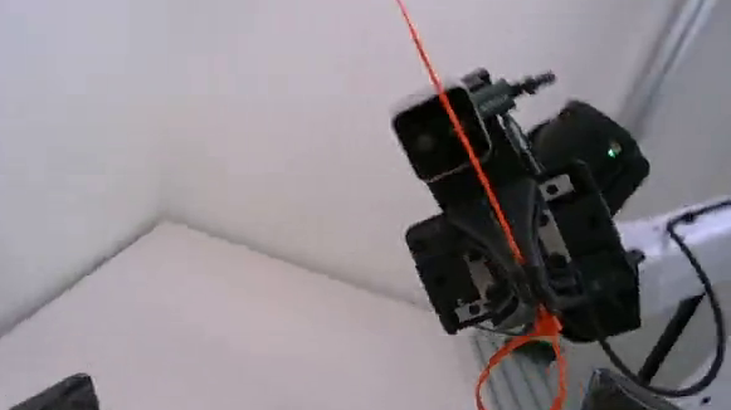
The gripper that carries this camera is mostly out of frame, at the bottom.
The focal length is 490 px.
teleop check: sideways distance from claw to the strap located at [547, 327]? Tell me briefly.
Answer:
7.9 cm to the right or so.
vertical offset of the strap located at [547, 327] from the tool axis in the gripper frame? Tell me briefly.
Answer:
It's 4.6 cm down in the gripper's frame.
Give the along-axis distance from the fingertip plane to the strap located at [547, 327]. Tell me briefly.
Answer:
7.9 cm in the pointing direction.
